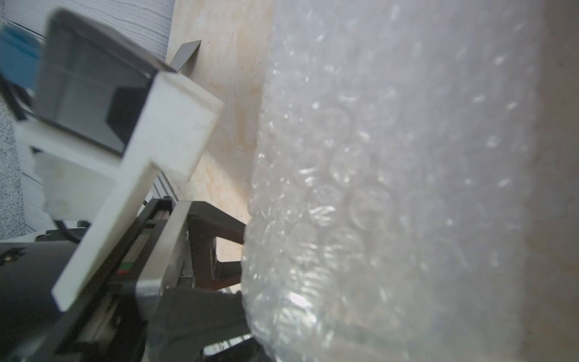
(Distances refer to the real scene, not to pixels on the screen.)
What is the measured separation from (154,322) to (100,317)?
24mm

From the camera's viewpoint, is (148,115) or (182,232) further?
(182,232)

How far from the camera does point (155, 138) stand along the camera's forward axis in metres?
0.06

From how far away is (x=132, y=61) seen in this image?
0.05 metres

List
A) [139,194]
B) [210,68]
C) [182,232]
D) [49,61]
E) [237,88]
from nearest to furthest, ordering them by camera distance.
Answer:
[49,61] → [139,194] → [182,232] → [237,88] → [210,68]

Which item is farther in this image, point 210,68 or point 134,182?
point 210,68

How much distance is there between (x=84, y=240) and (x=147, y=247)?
26mm

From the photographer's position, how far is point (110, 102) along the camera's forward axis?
5.7cm

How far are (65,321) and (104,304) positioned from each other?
0.01 metres

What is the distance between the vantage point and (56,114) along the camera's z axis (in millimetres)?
57

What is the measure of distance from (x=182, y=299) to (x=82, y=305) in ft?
0.10

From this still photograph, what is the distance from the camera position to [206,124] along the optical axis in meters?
0.06

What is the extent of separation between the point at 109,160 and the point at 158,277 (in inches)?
1.86

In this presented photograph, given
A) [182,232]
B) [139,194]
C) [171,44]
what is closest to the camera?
[139,194]

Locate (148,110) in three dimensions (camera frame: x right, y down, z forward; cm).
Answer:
(-4.0, -2.1, 5.9)

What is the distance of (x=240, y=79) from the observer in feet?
0.79

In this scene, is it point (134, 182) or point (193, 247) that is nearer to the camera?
point (134, 182)

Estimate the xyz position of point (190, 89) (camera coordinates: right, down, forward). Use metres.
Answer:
(-0.029, -0.028, 0.061)

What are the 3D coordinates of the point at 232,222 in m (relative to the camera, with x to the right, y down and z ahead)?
(-0.035, 0.021, 0.134)

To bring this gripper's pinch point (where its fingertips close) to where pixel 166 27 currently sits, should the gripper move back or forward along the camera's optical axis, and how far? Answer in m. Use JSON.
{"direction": "forward", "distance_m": 0.359}

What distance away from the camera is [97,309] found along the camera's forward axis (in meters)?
0.07

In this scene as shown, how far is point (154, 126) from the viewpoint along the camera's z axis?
61 millimetres

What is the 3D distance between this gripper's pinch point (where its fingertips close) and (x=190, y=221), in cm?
7.4

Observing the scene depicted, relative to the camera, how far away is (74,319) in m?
0.07

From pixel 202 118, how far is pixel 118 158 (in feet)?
0.09

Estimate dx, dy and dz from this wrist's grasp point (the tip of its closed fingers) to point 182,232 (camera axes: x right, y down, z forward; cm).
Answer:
(-5.9, -2.8, 1.9)
